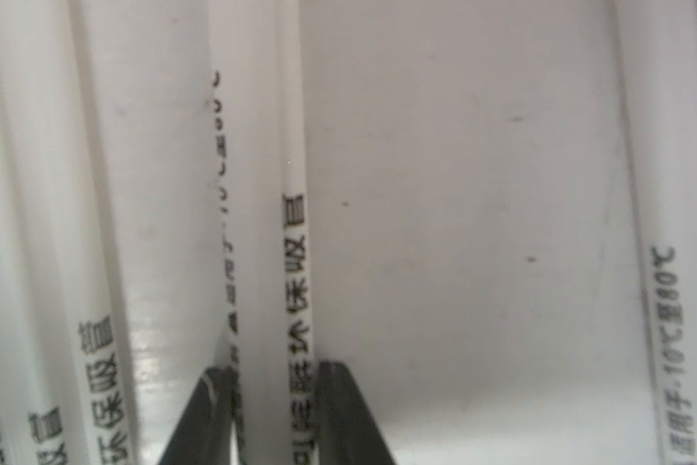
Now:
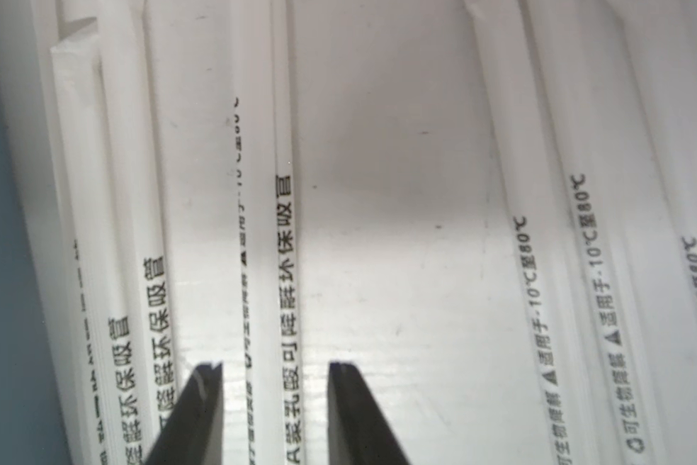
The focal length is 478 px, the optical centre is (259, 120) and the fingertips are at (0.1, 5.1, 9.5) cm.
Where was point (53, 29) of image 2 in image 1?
out of view
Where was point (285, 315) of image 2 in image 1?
[297, 401]
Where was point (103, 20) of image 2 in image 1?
out of view
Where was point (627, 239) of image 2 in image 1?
out of view
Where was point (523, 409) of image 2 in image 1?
out of view
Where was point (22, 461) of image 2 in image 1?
out of view
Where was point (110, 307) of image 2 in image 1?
[29, 397]
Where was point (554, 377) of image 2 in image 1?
out of view
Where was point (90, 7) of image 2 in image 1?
out of view
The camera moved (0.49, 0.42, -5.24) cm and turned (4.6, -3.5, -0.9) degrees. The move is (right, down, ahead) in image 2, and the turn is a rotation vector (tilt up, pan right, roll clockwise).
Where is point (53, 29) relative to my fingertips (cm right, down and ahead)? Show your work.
Match in image 1: out of view, so can't triangulate
Depth ≈ 13.9 cm
Right of the camera = (x − centre x) × depth / focal length = (53 − 259) × 13.9 / 478 = -6.0 cm
Down from the camera = (y − centre y) × depth / focal length = (29 − 120) × 13.9 / 478 = -2.6 cm
From the fingertips = (right, down, depth) − fingertips = (-6.0, -2.6, 13.9) − (0.1, 5.1, 9.5) = (-6.1, -7.7, 4.4) cm
Would the fingertips close on that exact spot? no
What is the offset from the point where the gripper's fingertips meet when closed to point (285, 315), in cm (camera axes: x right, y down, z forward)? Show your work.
Match in image 1: (297, 401)
Lens distortion: small
Corrected for the turn = (297, 401) rotated by (-4.6, 3.5, 0.9) degrees = (324, 458)
Parallax in y = 458 − 315 = 143 px
Pixels from centre = 458 − 120 = 338 px
Depth = (focal length × move down − pixels from centre × move ahead) / parallax = (478 × 0.42 − 338 × (-5.24)) / 143 = (200.76 − (-1771.12)) / 143 = 1971.88 / 143 = 13.8 cm
Right of the camera ≈ 0.8 cm
Down from the camera ≈ 5.2 cm
From the fingertips = (right, down, depth) − fingertips = (0.8, 5.2, 13.8) − (0.1, 5.1, 9.5) = (0.7, 0.1, 4.3) cm
Would the fingertips close on that exact spot? no
